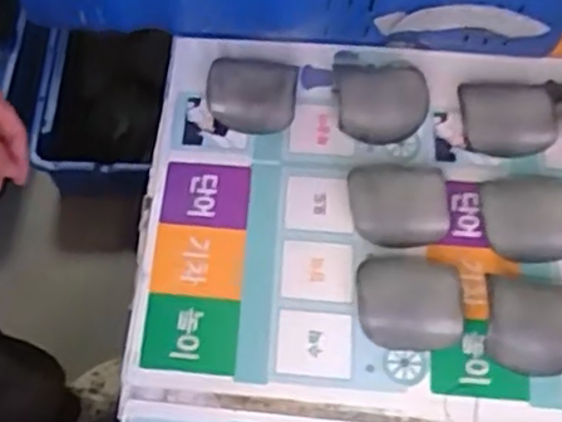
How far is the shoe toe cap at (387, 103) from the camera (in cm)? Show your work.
Endpoints: (334, 100), (430, 100)
Physical size ≈ 9.8 cm
Size in pixels = 430 - 334 = 96 px
Focal length ≈ 800 px
Depth = focal length * physical size / size in pixels = 800 * 9.8 / 96 = 81.7 cm
